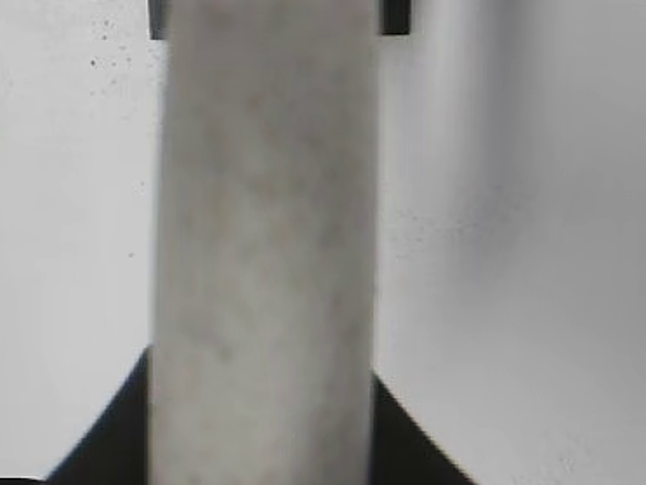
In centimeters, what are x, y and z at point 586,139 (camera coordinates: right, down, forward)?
(8.1, -3.2, 27.1)

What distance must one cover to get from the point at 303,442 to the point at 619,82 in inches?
8.57

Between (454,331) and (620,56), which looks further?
(454,331)

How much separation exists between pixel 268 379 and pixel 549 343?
23.3 centimetres

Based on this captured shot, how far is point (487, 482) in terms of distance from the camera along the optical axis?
312mm

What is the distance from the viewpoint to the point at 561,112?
0.268 m

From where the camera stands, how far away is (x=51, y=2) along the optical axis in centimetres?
25.7

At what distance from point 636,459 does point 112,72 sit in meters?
0.222

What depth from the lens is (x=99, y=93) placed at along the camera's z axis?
0.266 metres

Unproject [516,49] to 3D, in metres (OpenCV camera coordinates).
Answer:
(0.058, -0.058, 0.262)

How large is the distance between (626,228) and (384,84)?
90 millimetres

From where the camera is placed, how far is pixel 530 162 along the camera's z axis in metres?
0.274

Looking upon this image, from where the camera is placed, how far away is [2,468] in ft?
1.023

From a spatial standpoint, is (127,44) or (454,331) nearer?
(127,44)

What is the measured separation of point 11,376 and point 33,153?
0.083 m

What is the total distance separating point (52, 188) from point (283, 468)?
8.63 inches

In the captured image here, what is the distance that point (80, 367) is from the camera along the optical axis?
29.8 centimetres

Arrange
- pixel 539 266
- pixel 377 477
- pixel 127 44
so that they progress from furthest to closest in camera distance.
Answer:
pixel 539 266
pixel 127 44
pixel 377 477

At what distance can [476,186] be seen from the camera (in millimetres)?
276

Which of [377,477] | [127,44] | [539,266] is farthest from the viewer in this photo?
[539,266]

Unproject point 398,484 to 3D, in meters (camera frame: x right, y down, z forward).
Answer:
(0.007, 0.023, 0.084)

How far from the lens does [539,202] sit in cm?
27.8
